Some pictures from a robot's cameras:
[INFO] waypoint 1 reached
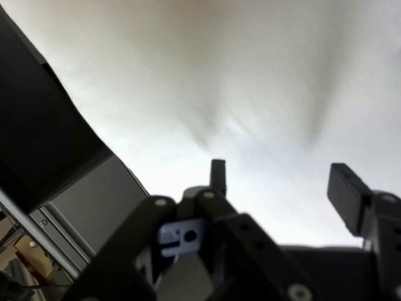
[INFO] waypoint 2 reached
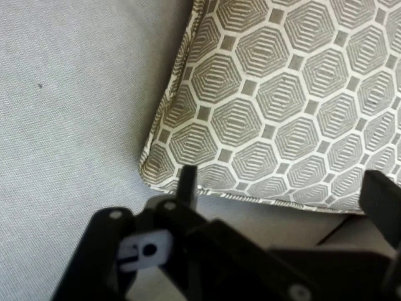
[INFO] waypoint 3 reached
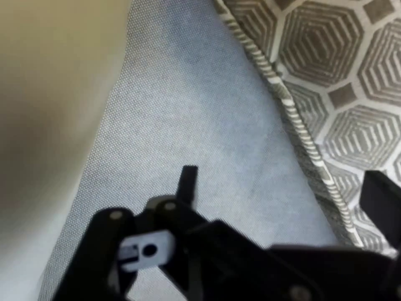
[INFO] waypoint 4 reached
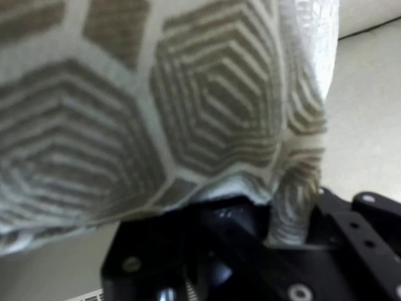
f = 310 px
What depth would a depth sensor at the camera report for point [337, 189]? 53.1 cm.
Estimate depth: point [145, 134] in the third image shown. 22.5 cm.
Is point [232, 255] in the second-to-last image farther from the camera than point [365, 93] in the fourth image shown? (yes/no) No.
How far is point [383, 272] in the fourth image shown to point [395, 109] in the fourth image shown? 55.7 cm.
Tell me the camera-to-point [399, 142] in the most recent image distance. 51.6 cm.
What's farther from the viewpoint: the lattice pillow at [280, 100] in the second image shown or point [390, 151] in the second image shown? Point [390, 151] in the second image shown.
